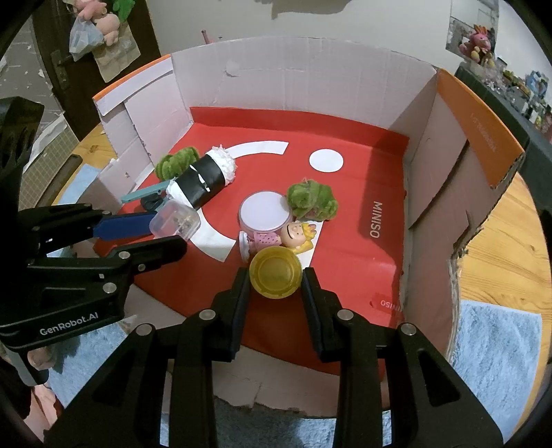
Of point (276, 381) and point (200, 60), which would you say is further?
point (200, 60)

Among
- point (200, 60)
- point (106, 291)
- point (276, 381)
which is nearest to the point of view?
point (106, 291)

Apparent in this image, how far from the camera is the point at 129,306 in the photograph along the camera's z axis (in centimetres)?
12.2

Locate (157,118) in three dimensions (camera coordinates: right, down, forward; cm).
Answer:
(-13.3, -11.6, 19.7)

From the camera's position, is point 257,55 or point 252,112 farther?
point 252,112

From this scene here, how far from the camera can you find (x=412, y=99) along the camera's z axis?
0.135 meters

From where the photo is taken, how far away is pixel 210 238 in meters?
0.155

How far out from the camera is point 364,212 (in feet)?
0.513

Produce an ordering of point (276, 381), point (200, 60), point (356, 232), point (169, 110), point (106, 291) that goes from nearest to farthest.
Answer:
point (106, 291)
point (276, 381)
point (356, 232)
point (200, 60)
point (169, 110)

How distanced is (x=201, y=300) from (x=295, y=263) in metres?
0.067

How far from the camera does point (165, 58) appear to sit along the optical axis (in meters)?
0.165

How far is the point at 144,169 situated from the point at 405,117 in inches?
10.89

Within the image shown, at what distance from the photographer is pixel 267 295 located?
0.366ft

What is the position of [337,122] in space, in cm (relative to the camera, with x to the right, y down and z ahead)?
(6.3, -9.7, 19.0)

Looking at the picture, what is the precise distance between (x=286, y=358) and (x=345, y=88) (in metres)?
0.214

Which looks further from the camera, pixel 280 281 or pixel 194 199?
pixel 194 199

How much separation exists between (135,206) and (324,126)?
0.684 ft

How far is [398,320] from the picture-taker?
0.335 feet

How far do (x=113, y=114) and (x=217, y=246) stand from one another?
16.6 centimetres

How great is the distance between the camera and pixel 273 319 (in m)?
0.117

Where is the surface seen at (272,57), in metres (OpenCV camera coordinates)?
(-0.001, -0.154, 0.159)

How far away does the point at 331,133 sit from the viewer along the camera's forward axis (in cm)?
20.1

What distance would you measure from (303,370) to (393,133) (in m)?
0.207
